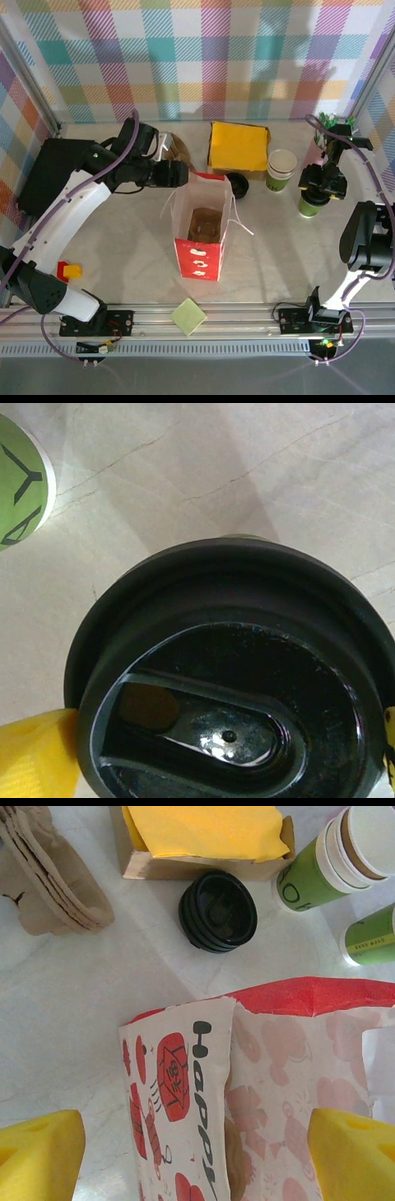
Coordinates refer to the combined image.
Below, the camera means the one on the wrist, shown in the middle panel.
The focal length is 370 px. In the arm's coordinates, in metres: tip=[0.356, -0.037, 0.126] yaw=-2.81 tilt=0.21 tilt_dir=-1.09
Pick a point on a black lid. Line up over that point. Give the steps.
Black lid: pixel (235, 681)
Where the gripper would land: (231, 728)
Offset right in the image ≈ 0.001 m
Offset up in the image ≈ 0.015 m
Image right, in the arm's axes = (cos(yaw), sin(yaw)) = (cos(-2.81), sin(-2.81)) = (-0.946, -0.326)
Image up, in the arm's axes = (-sin(yaw), cos(yaw)) = (0.326, -0.946)
Move = offset right × image right + offset up × image up = 0.001 × (-0.946, -0.326) + 0.015 × (0.326, -0.946) = (0.004, -0.015) m
Goal = tip + move = (0.356, -0.037) + (0.004, -0.015) = (0.360, -0.052) m
Distance to move = √(0.004² + (-0.015)²) = 0.016 m
Lined up to begin with (within 0.02 m)? 0.016 < 0.02, so yes
